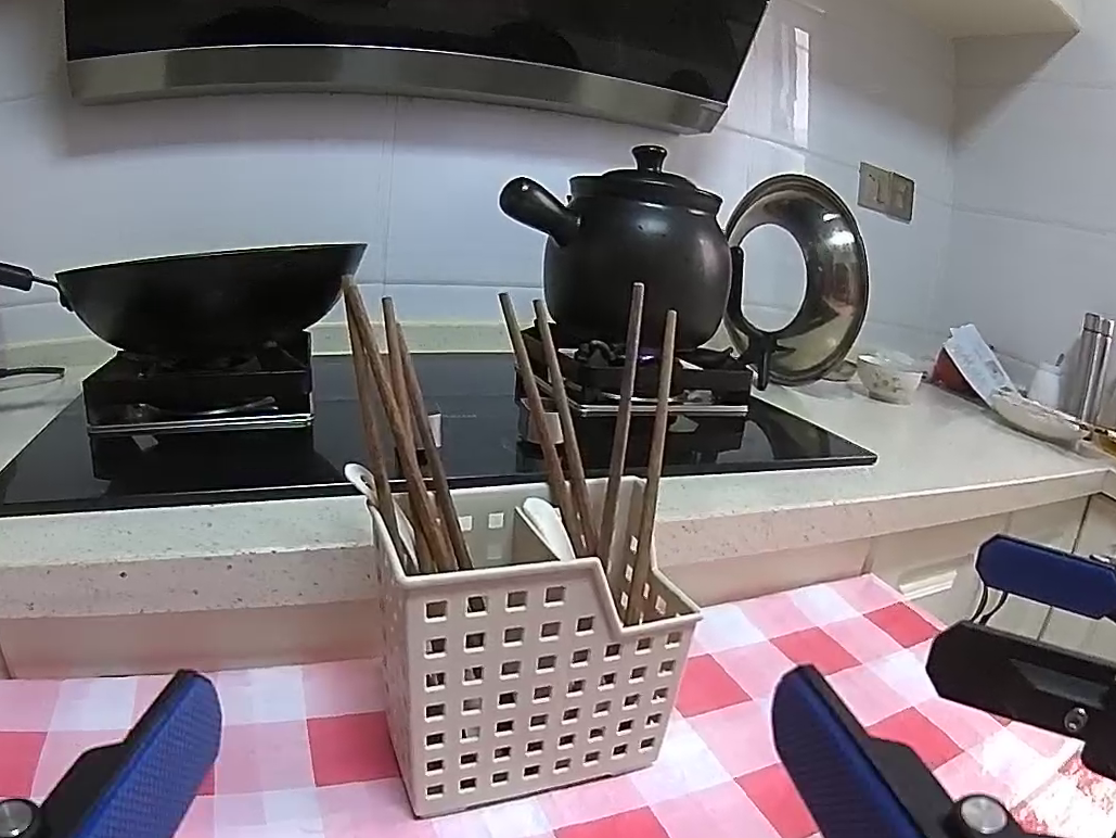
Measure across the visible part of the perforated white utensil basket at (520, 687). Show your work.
True size ≈ 15.8 cm
Opposite edges: (505, 493), (569, 784)
Size in pixels = √((569 − 505)² + (784 − 493)²) = 298 px
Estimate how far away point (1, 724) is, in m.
0.32
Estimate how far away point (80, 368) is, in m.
0.79
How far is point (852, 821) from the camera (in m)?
0.08
